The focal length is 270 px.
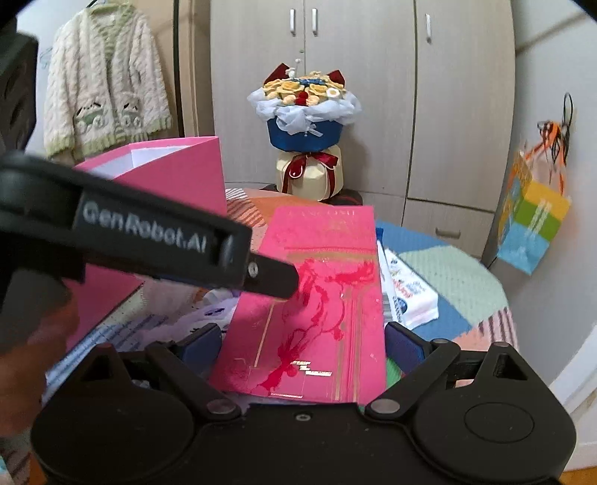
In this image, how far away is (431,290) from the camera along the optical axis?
21.3 centimetres

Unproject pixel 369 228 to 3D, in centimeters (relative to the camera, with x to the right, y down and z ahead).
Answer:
(5.3, -2.8, 21.3)

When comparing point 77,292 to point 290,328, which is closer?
point 290,328

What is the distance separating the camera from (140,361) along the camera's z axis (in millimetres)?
75

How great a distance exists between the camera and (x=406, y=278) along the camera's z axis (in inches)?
8.84

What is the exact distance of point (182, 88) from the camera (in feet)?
3.09

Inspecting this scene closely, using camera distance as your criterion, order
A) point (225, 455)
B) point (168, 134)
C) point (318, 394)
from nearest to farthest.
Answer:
point (225, 455) → point (318, 394) → point (168, 134)

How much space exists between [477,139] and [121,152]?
94.7cm

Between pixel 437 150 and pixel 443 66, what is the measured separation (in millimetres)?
285

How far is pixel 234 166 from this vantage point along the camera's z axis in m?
0.98

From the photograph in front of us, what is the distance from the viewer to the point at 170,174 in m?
0.25

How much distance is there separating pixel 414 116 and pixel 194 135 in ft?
2.91

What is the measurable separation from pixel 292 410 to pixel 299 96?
666 mm

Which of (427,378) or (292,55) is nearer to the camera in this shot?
(427,378)

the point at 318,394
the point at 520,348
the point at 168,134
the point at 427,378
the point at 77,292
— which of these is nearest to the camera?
the point at 427,378

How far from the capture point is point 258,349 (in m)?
0.14

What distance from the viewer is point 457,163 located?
2.508 feet

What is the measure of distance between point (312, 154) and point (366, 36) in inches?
17.51

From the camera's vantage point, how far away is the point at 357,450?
0.142 feet

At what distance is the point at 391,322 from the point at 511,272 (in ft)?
2.56

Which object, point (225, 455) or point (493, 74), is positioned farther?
point (493, 74)

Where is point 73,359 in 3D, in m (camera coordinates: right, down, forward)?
(-0.189, 0.079, 0.162)

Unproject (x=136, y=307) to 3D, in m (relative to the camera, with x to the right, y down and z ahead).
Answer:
(-0.151, 0.040, 0.220)
